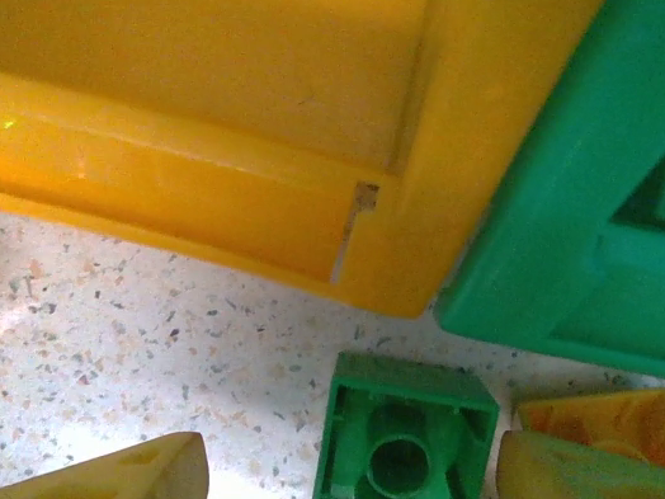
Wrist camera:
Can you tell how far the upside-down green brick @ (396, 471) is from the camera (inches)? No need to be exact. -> 4
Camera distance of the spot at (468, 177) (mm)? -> 55
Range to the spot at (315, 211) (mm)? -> 70
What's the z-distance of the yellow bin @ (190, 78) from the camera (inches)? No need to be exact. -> 4
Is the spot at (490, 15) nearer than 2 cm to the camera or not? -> no
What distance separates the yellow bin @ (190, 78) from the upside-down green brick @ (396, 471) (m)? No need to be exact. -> 0.09
